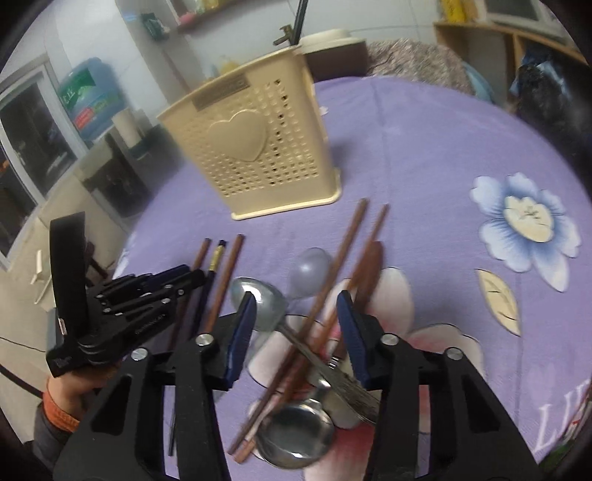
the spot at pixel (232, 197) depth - 0.245 m.
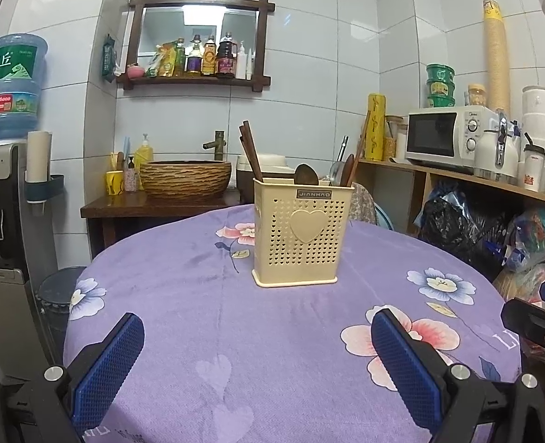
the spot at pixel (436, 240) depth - 0.873 m.
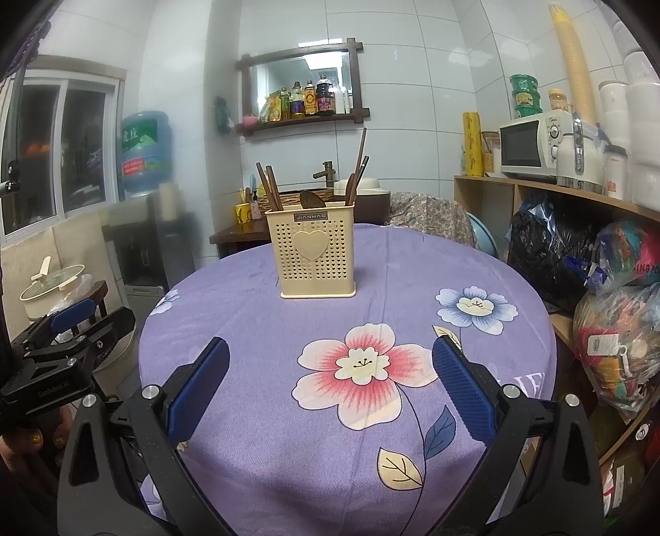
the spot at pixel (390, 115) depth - 1.245 m.
